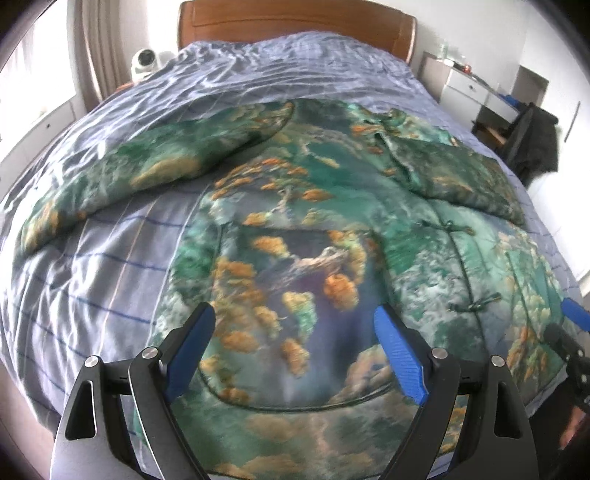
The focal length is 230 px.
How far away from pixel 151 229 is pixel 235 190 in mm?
100

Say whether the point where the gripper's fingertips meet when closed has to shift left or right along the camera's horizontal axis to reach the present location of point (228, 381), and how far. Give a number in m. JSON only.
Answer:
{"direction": "left", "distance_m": 0.039}

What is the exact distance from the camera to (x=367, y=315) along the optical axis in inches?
6.00

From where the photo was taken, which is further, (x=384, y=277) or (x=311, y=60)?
(x=311, y=60)

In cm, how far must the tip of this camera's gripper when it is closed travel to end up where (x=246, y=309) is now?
4.0

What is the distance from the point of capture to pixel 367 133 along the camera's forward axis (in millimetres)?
364

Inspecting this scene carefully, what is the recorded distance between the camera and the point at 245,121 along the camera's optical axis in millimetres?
326

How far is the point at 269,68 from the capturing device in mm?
787

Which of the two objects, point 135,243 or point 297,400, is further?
point 135,243

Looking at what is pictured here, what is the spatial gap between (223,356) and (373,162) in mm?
297

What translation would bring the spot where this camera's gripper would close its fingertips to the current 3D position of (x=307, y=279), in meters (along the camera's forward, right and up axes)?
(0.038, 0.011, 0.009)

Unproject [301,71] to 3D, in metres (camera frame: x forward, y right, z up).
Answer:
(0.784, 0.037, 0.752)

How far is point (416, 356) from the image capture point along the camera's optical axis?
6.7 centimetres

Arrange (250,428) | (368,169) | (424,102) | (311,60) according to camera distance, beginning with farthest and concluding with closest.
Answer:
1. (311,60)
2. (424,102)
3. (368,169)
4. (250,428)

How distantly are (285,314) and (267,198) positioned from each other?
0.383ft

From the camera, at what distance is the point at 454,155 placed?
1.057 ft

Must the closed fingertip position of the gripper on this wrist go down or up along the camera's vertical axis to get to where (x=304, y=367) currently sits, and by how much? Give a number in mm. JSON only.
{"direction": "down", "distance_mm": 43}

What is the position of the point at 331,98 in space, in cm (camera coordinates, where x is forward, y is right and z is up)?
(51.4, 10.2, 38.8)

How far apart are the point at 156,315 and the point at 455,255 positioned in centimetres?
28.9

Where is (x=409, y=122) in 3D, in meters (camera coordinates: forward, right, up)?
(0.419, 0.266, 0.279)

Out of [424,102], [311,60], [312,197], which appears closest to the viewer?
[312,197]

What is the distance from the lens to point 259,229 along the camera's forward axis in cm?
19.5

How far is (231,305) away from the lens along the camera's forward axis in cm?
15.2

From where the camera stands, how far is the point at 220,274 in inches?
6.56

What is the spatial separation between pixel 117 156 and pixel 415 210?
0.397m

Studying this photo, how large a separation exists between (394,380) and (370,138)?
0.365m

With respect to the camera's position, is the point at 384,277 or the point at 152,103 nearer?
the point at 384,277
